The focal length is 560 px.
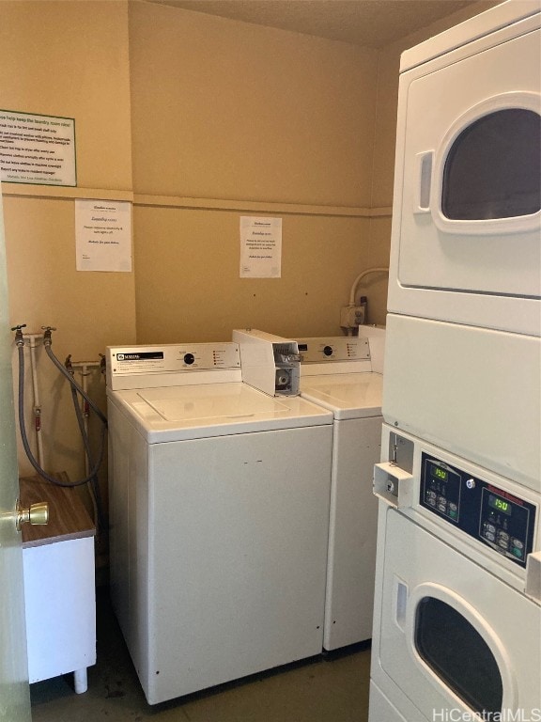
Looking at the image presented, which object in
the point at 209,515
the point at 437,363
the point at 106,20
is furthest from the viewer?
the point at 106,20

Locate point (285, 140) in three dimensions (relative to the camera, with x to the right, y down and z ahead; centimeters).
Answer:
(7, -103, 262)

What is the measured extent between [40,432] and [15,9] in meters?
1.54

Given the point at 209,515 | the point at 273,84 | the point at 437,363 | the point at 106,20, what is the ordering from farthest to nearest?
the point at 273,84, the point at 106,20, the point at 209,515, the point at 437,363

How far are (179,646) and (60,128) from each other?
188 cm

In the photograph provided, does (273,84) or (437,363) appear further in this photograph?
(273,84)

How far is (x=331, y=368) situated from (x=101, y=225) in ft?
3.69

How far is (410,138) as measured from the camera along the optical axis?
3.73 ft

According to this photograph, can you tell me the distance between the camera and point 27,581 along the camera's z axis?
1767 millimetres

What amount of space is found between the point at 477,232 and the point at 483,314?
0.14m

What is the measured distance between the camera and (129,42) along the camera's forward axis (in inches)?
87.6

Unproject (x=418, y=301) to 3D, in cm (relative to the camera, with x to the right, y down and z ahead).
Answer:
(30, -12, 114)

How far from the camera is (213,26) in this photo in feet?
7.79

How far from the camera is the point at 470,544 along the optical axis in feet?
3.44

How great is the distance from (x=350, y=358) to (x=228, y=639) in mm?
1264

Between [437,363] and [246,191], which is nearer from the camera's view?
[437,363]

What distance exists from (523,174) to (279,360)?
1267mm

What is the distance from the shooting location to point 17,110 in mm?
2027

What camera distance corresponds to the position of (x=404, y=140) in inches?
45.6

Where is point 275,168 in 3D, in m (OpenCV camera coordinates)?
(0.02, -0.90, 2.62)

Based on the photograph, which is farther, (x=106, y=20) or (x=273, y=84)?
(x=273, y=84)

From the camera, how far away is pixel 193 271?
2.52 meters

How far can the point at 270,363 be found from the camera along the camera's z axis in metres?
2.08
